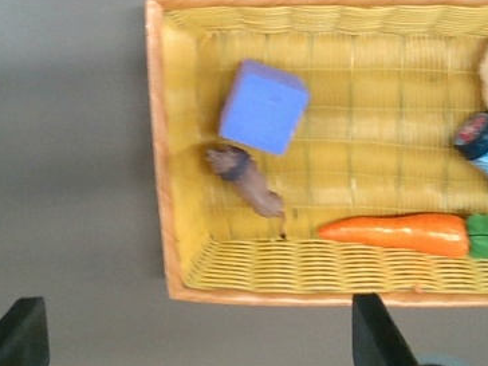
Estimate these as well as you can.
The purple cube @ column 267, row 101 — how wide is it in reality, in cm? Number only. 6.4
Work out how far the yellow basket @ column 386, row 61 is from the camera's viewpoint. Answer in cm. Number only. 49.9
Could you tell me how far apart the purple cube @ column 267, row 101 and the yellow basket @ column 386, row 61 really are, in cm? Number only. 13.5
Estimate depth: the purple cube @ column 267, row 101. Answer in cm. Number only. 44.7
